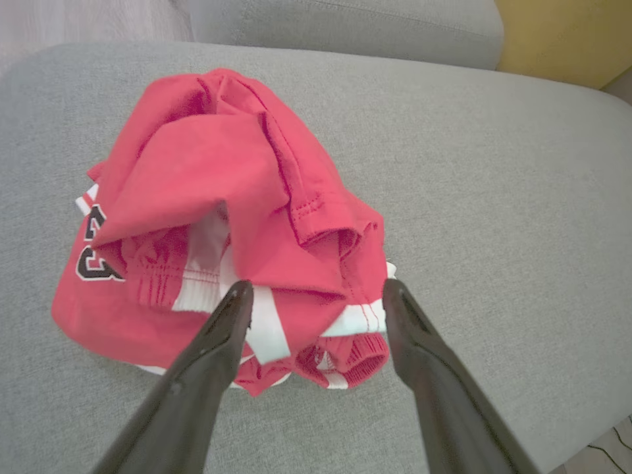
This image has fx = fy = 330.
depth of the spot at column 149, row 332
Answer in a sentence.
The distance from the camera to the spot at column 149, row 332 is 0.171 m.
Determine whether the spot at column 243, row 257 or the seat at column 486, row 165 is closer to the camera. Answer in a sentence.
Of the spot at column 243, row 257 and the seat at column 486, row 165, the camera is closer to the spot at column 243, row 257.
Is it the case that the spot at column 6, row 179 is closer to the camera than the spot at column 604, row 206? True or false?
True.
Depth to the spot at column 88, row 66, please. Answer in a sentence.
From the viewpoint of this photo, the spot at column 88, row 66 is 0.320 m away.
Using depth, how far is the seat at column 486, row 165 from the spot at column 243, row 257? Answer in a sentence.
The distance separating the seat at column 486, row 165 and the spot at column 243, row 257 is roughly 0.420 m.
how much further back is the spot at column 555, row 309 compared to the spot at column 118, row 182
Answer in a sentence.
Depth-wise, the spot at column 555, row 309 exceeds the spot at column 118, row 182 by 0.229 m.
